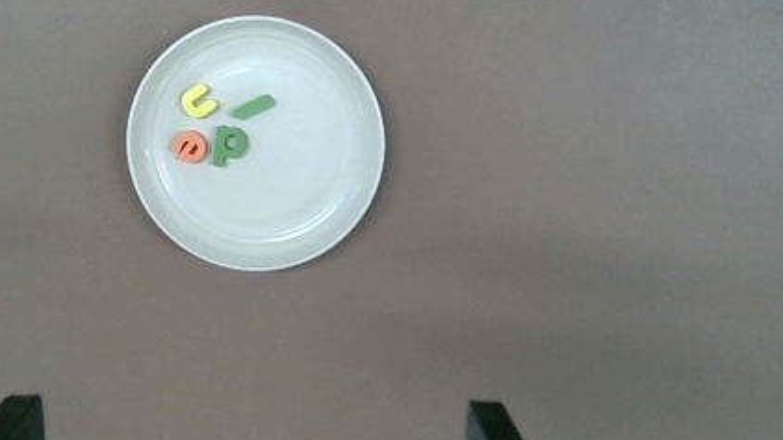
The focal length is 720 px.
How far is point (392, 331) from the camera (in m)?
0.60
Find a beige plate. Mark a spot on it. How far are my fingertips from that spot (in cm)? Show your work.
Where the fingertips would meet: at (261, 416), depth ≈ 16.4 cm
Beige plate: at (305, 190), depth ≈ 58.0 cm
Forward = object depth - fingertip depth = 58.0 - 16.4 = 41.6 cm
Right of the fingertips ≈ 0.8 cm
Down from the fingertips ≈ -3.2 cm
Straight-line distance = √(forward² + right² + down²) = √(41.6² + 0.8² + (-3.2)²) = 41.7 cm
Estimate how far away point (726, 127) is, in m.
0.57
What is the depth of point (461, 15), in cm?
56.3
